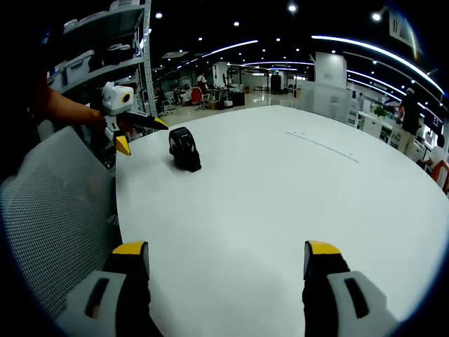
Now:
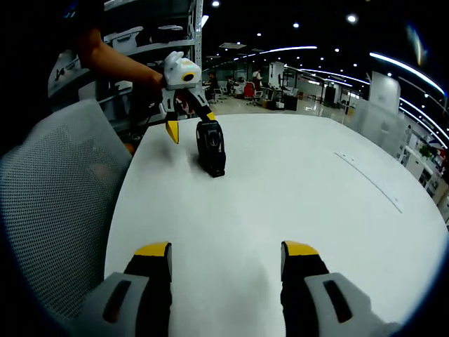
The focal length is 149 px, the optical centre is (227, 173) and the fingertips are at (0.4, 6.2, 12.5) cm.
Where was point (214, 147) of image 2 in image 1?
[188, 148]
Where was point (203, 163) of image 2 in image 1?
[179, 164]
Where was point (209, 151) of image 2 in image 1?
[185, 152]
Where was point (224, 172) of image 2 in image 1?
[200, 166]
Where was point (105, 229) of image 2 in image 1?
[111, 236]
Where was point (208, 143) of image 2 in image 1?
[184, 145]
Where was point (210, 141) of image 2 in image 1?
[185, 143]
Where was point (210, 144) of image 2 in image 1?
[185, 146]
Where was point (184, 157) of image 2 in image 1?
[162, 163]
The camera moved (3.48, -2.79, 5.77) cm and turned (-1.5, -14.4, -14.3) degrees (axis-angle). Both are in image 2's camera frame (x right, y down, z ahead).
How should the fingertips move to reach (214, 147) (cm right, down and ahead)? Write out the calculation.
Same point in image 1: (188, 148)
Lens distortion: too large to triangulate
Depth by eye ≈ 26.2 cm
Right of the camera = (x − centre x) × depth / focal length = (214 − 227) × 26.2 / 149 = -2.3 cm
Down from the camera = (y − centre y) × depth / focal length = (147 − 173) × 26.2 / 149 = -4.6 cm
Offset = (right, down, depth) − fingertips = (-2.3, -4.6, 26.2) − (0.4, 6.2, 12.5) = (-2.7, -10.8, 13.7) cm
Between the fingers? no
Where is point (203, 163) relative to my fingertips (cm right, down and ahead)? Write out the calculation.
Same point in image 1: (179, 164)
Lens distortion: too large to triangulate
Depth by eye ≈ 29.9 cm
Right of the camera ≈ -5.0 cm
Down from the camera ≈ -2.1 cm
Offset = (right, down, depth) − fingertips = (-5.0, -2.1, 29.9) − (0.4, 6.2, 12.5) = (-5.4, -8.3, 17.4) cm
Between the fingers? no
